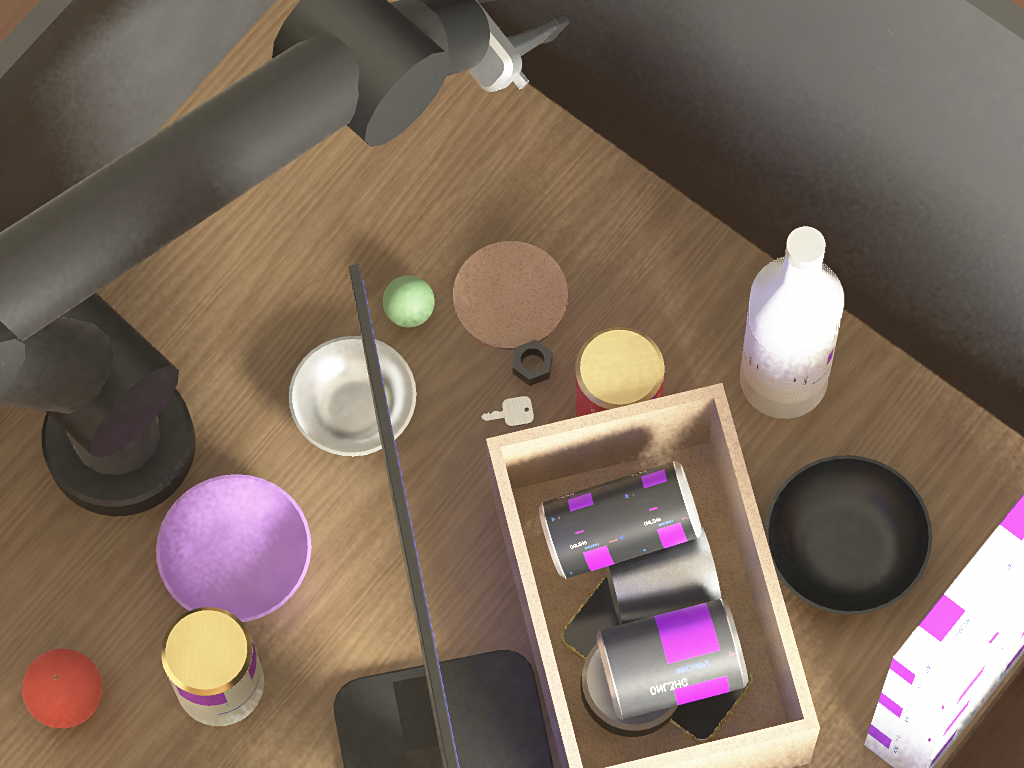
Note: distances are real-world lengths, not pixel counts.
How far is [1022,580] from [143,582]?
76.1cm

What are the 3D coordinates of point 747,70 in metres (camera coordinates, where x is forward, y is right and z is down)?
(2.762, 0.199, -0.264)

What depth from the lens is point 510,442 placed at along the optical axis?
2682 millimetres

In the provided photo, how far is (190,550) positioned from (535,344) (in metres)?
0.34

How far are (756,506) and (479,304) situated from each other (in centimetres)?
34.0

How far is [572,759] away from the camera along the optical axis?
8.499ft

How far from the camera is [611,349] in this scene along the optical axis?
107.02 inches

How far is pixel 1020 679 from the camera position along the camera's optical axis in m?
3.47

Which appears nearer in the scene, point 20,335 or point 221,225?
point 20,335

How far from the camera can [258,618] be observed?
2.76 metres

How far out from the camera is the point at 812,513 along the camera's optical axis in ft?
9.11

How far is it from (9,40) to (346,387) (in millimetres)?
443

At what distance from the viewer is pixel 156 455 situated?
2.77 metres

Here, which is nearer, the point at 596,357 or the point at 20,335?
the point at 20,335

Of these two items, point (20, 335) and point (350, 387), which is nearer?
point (20, 335)

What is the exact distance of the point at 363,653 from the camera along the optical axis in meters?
2.75

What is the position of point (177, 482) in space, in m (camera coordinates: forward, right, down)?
(2.786, -0.284, 0.084)

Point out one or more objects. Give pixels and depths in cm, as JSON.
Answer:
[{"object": "nut", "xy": [528, 351], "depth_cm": 282.5}, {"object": "ball", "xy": [408, 301], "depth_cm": 280.8}]
